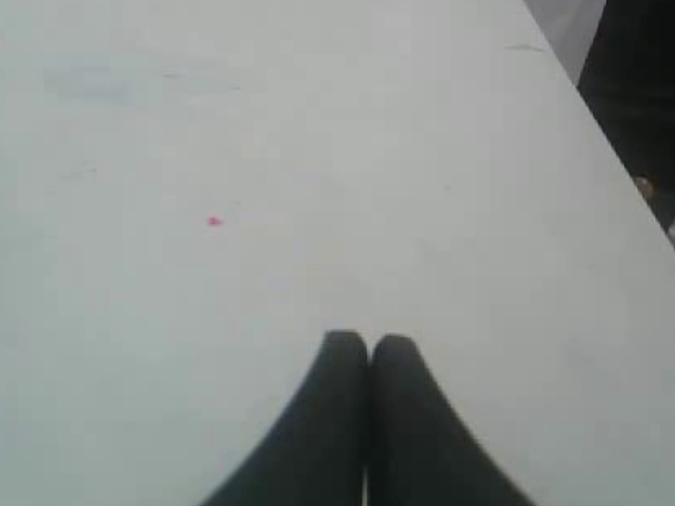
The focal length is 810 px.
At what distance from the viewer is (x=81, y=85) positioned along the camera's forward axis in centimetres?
46.0

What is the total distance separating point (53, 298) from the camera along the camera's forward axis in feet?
1.112

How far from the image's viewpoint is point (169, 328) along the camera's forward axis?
33.6 centimetres

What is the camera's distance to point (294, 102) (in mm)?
482

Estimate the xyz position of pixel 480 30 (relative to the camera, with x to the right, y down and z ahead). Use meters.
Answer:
(0.110, -0.170, 0.603)

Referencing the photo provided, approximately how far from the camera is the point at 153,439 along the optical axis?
0.298 meters

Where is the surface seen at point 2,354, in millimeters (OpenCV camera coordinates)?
(-125, 37, 316)

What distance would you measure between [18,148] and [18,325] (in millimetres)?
121

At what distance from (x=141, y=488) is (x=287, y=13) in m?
0.383

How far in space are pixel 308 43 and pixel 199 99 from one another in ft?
0.365

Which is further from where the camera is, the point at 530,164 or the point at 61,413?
the point at 530,164

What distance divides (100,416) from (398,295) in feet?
0.449

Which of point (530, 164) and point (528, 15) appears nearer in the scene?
point (530, 164)

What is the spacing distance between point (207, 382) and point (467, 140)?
23.5 cm

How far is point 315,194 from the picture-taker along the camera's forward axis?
41.6 centimetres

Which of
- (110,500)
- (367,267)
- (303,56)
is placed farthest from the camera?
(303,56)

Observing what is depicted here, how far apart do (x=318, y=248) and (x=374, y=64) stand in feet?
0.644

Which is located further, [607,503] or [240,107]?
[240,107]

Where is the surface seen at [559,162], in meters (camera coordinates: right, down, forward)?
(0.132, -0.053, 0.474)

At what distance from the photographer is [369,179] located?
1.420ft

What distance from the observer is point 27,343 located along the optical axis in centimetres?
32.1

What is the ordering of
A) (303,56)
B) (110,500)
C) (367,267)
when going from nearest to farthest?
(110,500) → (367,267) → (303,56)

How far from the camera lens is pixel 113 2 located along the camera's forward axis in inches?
21.43
